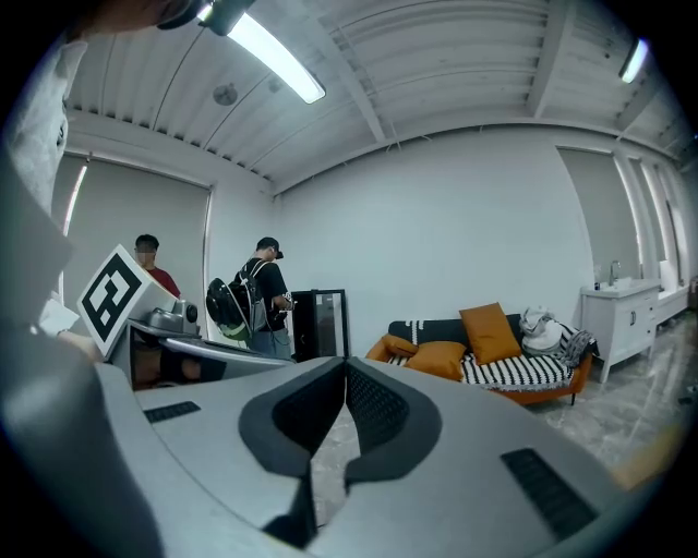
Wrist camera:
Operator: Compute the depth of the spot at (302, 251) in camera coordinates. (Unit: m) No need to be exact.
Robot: Estimated at 2.33 metres.
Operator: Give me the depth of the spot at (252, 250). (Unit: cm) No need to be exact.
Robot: Roughly 225 centimetres from the viewpoint.
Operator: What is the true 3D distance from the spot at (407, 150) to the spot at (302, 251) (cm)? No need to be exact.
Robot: Approximately 192 centimetres.
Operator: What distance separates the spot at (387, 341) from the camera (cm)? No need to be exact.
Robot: Close to 134 centimetres.
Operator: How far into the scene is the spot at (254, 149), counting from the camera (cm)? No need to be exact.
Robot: Its depth is about 170 centimetres.
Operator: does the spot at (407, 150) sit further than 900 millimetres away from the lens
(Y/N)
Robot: Y
